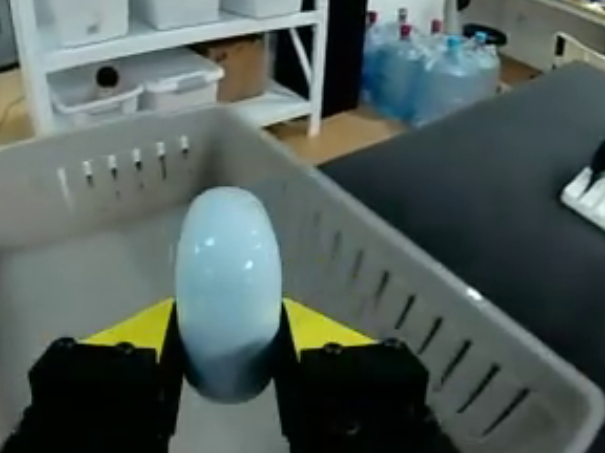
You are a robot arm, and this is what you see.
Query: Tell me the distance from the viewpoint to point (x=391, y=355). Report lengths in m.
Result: It's about 0.098m away.
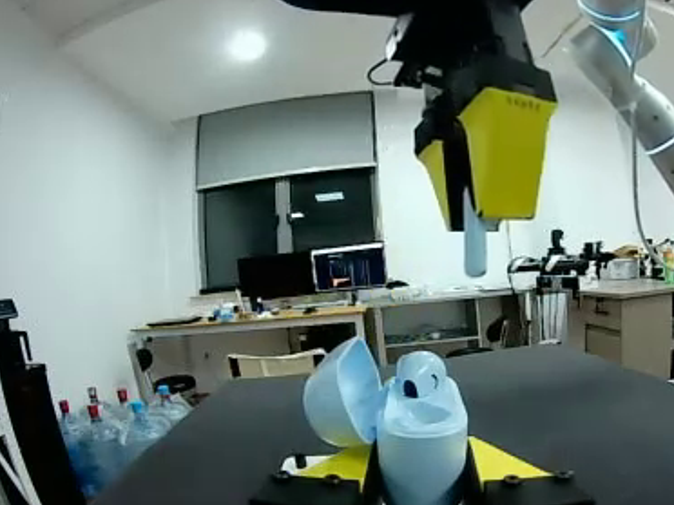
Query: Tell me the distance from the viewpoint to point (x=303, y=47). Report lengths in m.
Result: It's about 2.365m away.
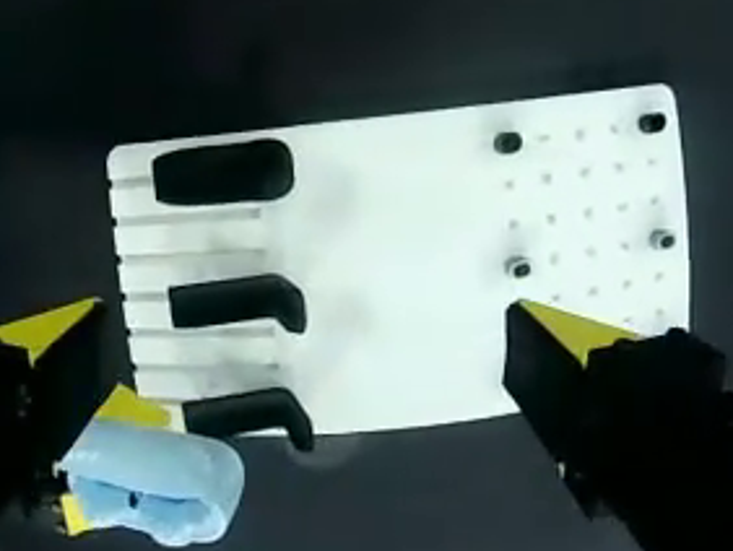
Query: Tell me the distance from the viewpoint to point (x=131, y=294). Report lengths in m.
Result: It's about 0.267m away.
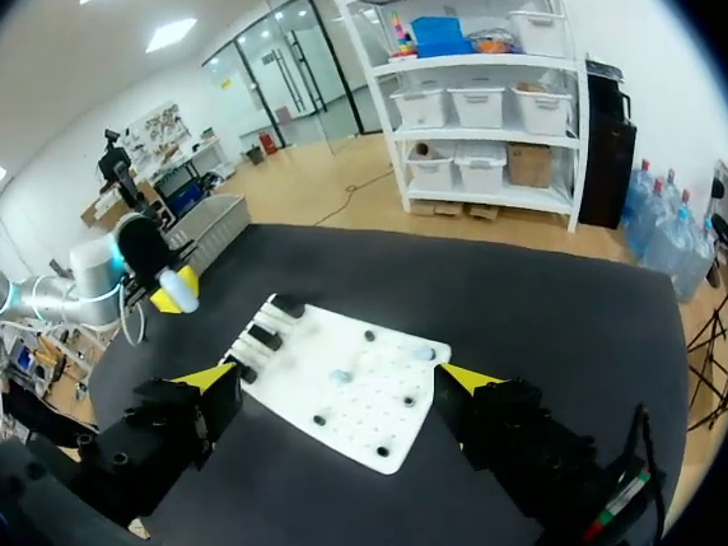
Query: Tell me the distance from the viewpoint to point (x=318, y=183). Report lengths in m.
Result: It's about 2.572m away.
